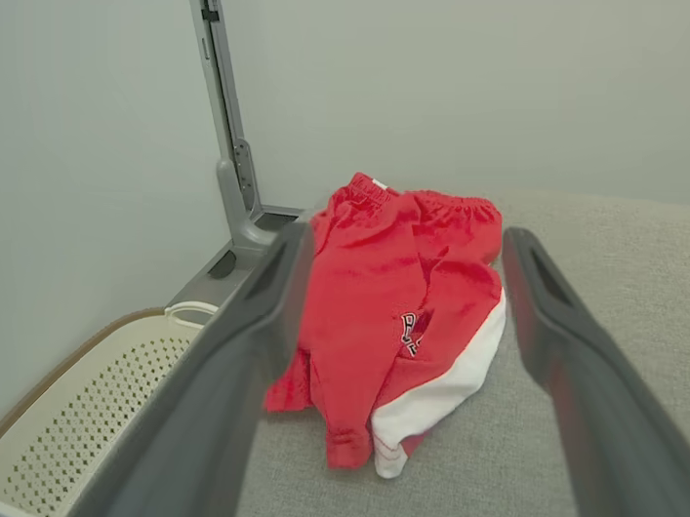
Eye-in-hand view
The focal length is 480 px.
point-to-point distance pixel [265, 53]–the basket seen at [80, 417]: 67.3 cm.
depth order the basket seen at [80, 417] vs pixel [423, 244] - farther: The basket seen at [80, 417].
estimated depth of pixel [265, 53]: 90.1 cm.
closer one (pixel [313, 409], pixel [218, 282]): Pixel [313, 409].
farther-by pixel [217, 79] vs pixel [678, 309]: 62.4 cm.
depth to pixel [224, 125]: 98.5 cm.
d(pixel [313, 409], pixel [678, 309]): 27.3 cm.
